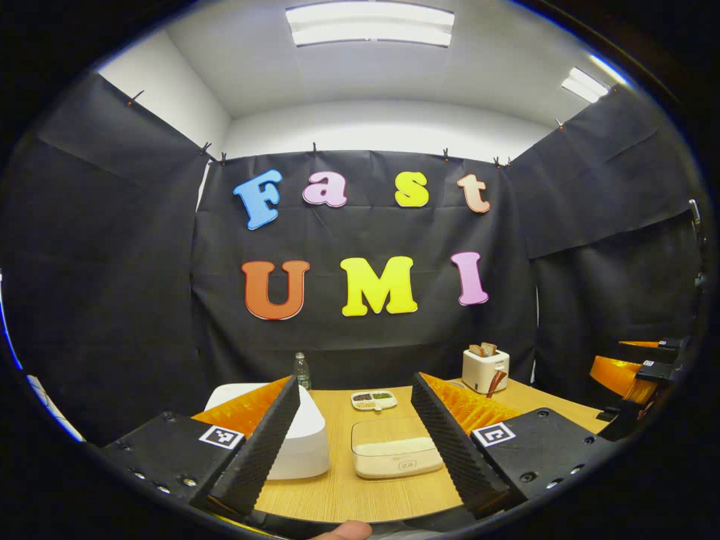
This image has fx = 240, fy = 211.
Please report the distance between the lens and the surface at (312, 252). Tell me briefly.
About 103.1 centimeters.

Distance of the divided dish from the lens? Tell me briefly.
About 68.6 centimeters from the camera.

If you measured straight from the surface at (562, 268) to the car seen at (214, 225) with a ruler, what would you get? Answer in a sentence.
This photo doesn't show any car.

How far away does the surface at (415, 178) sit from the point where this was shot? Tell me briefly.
Roughly 113.5 centimeters from the viewpoint.

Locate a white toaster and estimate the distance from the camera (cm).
(485, 367), 62.6 centimeters

